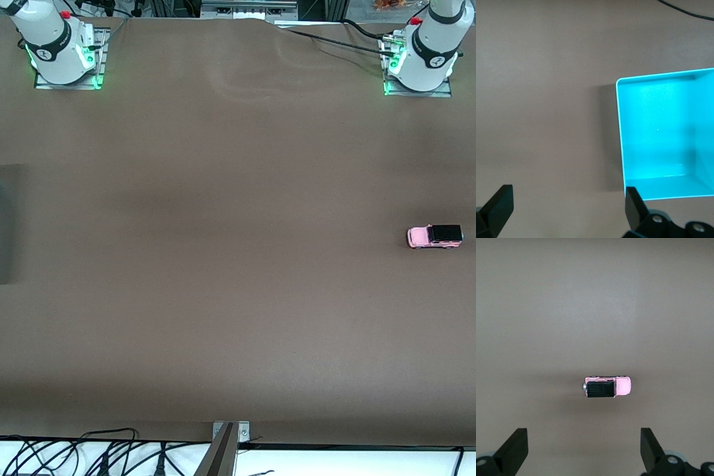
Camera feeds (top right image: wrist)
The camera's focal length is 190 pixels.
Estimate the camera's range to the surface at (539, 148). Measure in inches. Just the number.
22.0
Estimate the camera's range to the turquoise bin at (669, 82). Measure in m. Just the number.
0.542
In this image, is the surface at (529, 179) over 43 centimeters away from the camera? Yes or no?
yes
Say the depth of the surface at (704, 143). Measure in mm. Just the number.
532
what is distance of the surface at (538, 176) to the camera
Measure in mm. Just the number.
572
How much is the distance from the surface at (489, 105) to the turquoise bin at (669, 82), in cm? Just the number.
51.3
